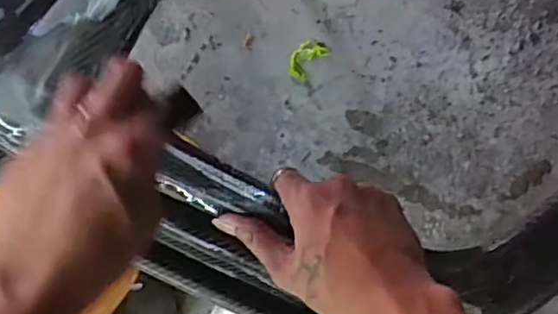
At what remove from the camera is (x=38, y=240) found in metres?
0.295

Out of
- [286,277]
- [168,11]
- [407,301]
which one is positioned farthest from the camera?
[168,11]

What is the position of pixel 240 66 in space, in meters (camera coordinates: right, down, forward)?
(-0.079, -0.186, 1.265)

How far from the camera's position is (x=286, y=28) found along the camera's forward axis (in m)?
1.256

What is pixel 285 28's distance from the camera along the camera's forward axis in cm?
125.8

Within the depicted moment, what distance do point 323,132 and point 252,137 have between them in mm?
143

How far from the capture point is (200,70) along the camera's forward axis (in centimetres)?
127.4

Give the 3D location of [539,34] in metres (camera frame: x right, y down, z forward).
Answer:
(0.505, -0.237, 1.193)

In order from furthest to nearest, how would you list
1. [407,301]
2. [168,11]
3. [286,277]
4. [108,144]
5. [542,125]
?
[168,11] → [542,125] → [286,277] → [407,301] → [108,144]

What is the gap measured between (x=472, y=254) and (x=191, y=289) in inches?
8.24

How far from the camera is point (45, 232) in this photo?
296 millimetres

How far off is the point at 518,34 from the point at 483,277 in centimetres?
90.1

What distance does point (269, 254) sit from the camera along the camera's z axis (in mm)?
395

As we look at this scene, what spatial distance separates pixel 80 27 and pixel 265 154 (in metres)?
0.850

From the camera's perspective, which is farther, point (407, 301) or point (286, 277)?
point (286, 277)

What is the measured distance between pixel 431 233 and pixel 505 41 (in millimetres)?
400

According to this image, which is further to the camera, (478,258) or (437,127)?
(437,127)

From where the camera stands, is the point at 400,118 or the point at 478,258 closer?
the point at 478,258

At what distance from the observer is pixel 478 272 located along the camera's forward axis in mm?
414

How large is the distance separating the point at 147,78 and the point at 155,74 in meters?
0.032

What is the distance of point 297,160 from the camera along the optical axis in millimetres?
1222

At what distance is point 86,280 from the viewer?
30.0cm

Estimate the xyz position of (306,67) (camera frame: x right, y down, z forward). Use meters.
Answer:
(0.055, -0.182, 1.250)
